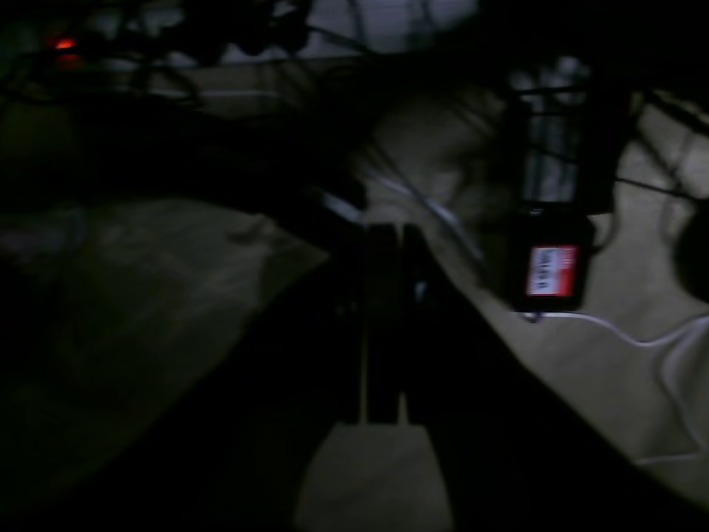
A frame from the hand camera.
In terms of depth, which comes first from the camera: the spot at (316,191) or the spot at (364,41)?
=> The spot at (364,41)
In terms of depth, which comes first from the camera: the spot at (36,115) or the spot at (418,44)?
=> The spot at (418,44)
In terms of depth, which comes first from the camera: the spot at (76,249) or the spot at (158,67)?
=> The spot at (158,67)
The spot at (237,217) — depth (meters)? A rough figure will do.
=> 0.57 m
